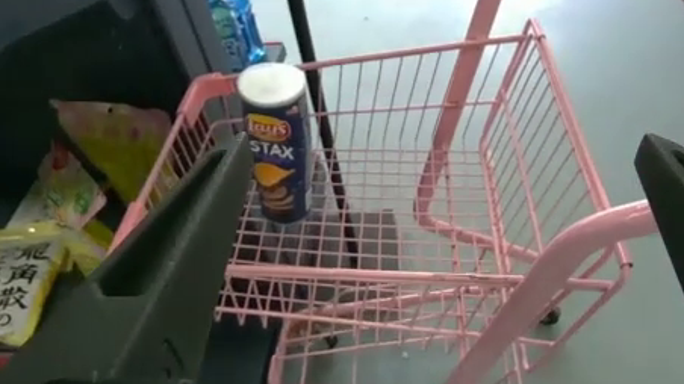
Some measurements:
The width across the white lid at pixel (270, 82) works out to 6.9 centimetres.
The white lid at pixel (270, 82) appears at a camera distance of 51.0 centimetres.
